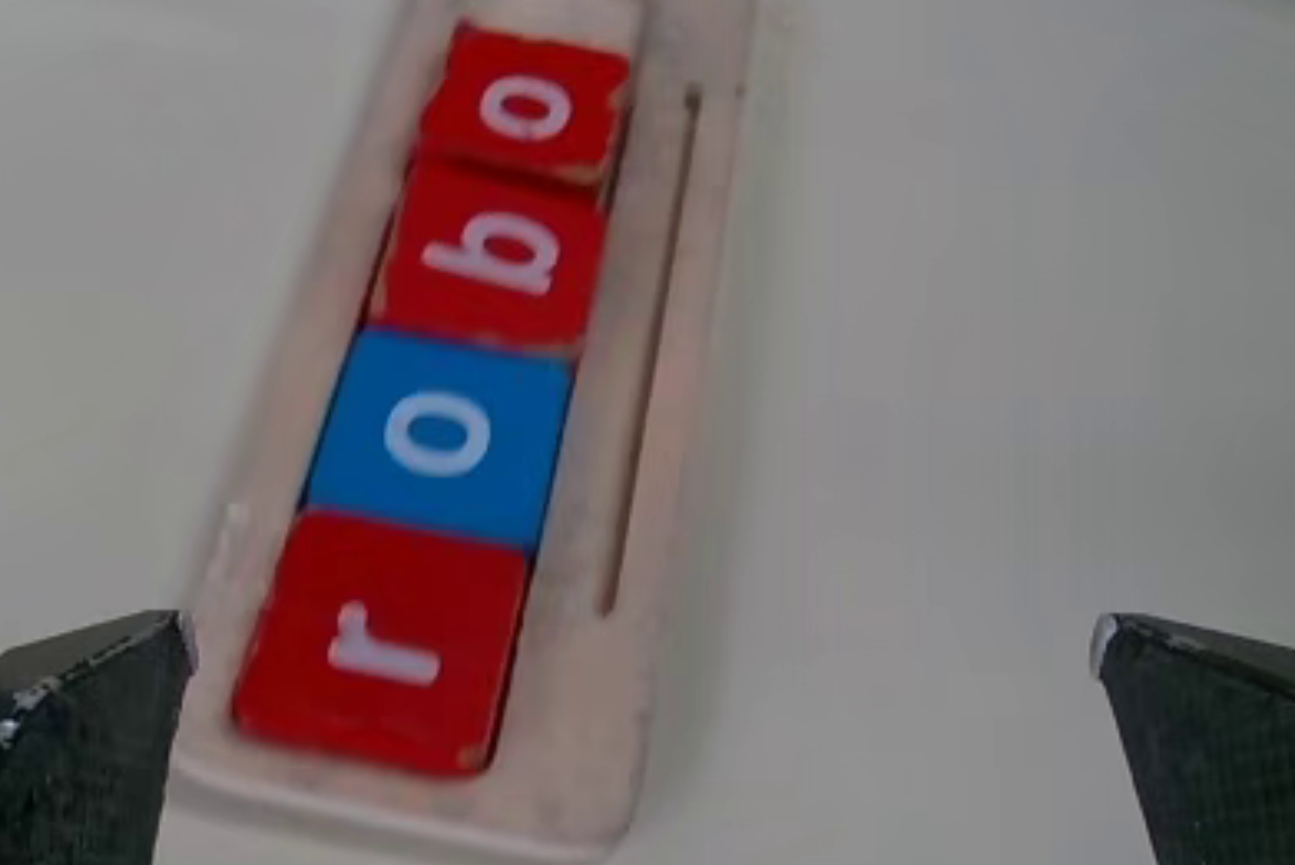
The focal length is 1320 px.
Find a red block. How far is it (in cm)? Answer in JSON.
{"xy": [385, 624], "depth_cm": 16.4}
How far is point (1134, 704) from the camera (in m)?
0.097
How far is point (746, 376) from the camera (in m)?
0.196
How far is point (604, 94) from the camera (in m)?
0.214
